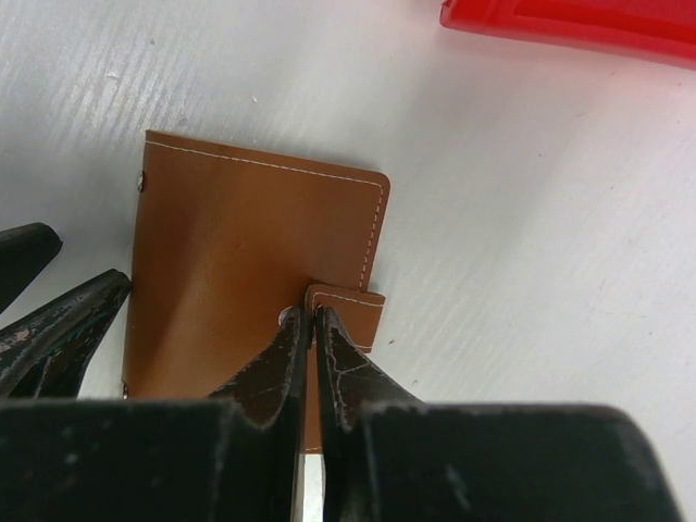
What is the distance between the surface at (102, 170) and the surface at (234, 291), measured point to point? 58 mm
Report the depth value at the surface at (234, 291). 156 mm
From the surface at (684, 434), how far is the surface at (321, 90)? 217 mm
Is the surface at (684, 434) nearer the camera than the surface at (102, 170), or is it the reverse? The surface at (102, 170)
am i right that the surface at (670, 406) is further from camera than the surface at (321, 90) Yes
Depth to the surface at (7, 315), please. 153 mm
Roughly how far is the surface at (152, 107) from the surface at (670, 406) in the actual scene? 240 mm
